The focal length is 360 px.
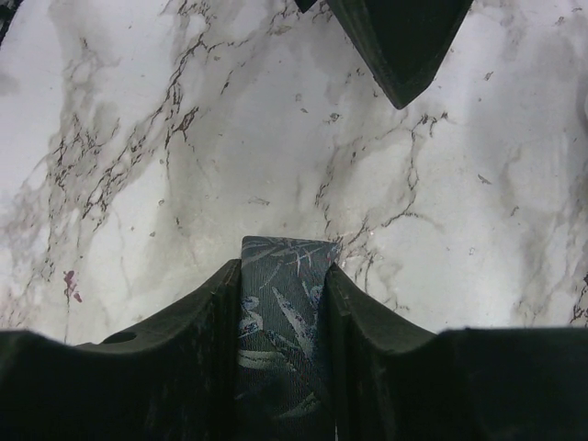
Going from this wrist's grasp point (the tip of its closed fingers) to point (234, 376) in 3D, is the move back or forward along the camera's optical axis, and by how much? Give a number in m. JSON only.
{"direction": "back", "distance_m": 0.032}

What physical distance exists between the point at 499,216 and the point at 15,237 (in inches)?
8.48

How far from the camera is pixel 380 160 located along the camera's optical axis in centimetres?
16.7

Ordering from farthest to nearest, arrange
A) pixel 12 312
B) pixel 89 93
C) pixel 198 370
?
pixel 89 93
pixel 12 312
pixel 198 370

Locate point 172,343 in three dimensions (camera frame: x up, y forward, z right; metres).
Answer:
(-0.022, 0.067, -0.023)

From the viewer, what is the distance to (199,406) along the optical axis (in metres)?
0.079

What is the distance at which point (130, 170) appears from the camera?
163 millimetres

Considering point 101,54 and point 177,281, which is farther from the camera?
point 101,54

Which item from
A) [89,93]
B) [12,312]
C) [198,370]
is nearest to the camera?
[198,370]

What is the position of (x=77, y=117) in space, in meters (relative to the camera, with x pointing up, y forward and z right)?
(0.050, 0.168, -0.104)

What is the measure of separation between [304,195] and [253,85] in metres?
0.060

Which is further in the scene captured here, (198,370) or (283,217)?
(283,217)

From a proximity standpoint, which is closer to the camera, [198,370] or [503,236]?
[198,370]

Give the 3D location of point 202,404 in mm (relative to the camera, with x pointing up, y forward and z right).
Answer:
(-41, 81, -21)

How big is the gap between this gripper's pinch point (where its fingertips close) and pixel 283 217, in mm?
25

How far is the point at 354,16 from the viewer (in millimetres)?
74

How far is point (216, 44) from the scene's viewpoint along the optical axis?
0.179 metres

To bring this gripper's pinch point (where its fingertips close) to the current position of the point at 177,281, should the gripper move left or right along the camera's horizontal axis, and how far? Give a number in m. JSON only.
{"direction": "left", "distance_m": 0.045}

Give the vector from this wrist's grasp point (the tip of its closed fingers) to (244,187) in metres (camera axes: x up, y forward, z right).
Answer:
(0.035, 0.013, -0.018)

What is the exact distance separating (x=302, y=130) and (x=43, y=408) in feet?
0.491

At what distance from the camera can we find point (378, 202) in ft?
0.534

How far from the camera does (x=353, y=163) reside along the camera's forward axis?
16.6 centimetres

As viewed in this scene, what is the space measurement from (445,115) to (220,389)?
154 millimetres

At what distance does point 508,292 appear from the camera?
0.155 meters

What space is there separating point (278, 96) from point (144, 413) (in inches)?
5.84

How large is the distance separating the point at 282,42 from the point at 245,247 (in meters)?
0.110

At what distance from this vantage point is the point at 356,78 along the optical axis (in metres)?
0.176
